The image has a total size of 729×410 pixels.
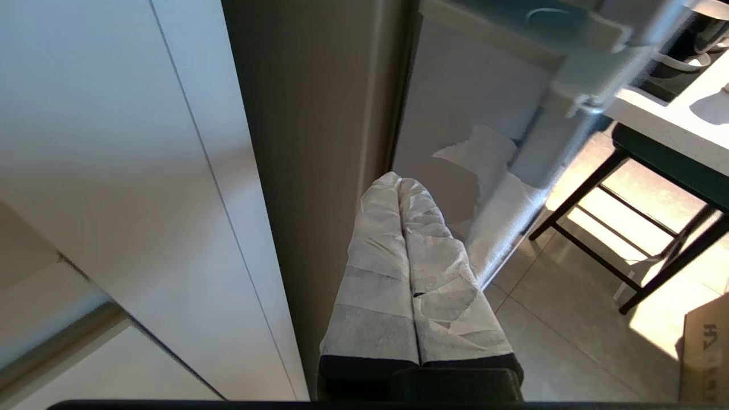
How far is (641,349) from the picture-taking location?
1.206 m

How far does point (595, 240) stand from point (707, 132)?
1.066 meters

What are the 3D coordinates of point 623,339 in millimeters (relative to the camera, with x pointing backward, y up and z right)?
(-1222, -434, 860)

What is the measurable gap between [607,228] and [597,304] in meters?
0.349

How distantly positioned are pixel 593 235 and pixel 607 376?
1.754ft

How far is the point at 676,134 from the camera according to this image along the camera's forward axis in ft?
1.719

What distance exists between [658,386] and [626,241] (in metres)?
0.526

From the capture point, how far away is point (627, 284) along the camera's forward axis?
4.386 ft

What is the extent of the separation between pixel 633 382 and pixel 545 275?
40.9 centimetres

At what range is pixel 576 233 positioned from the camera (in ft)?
4.803

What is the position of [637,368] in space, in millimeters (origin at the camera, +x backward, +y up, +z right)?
(-1172, -510, 867)

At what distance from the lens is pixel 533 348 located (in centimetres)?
119.9

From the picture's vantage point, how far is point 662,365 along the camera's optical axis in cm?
118.0

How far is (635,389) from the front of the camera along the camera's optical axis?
113.8 cm

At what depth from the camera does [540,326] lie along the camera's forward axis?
4.089 ft

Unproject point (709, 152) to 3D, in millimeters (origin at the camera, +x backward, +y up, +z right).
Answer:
(-512, 79, 478)

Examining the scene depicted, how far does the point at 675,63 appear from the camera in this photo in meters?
0.480

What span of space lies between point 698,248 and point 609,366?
1.457 ft
